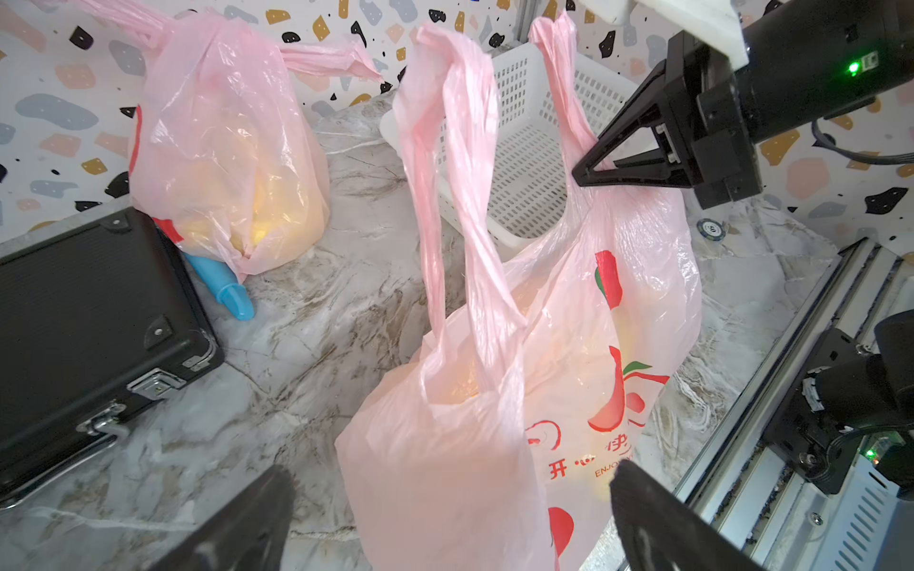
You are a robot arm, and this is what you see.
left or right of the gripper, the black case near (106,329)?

Left

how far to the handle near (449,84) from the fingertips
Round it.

0.14 metres

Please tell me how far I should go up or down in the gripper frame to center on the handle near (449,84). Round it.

Up 0.10 metres

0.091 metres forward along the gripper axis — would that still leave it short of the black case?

Yes

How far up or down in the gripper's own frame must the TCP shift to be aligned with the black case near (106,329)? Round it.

Down 0.07 metres

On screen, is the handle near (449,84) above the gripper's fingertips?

Yes

